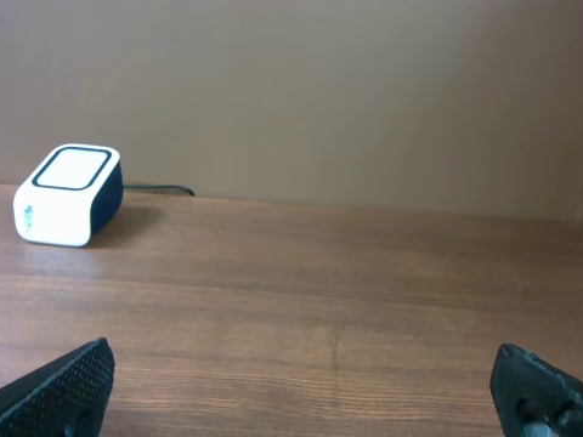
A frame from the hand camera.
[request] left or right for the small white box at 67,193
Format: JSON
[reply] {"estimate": "left"}
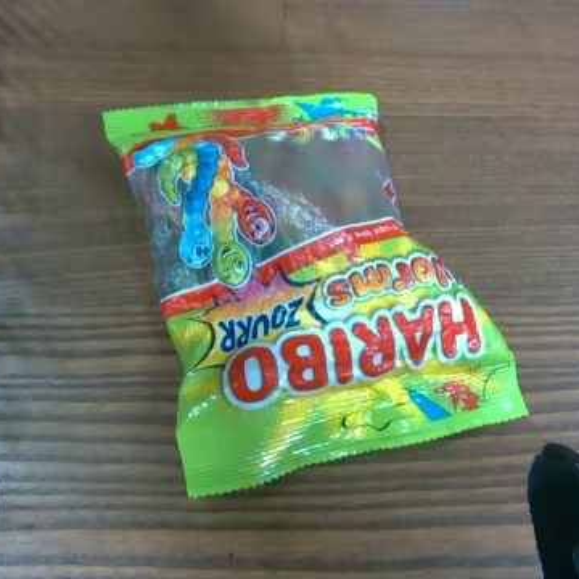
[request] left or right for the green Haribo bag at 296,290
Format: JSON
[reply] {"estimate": "right"}
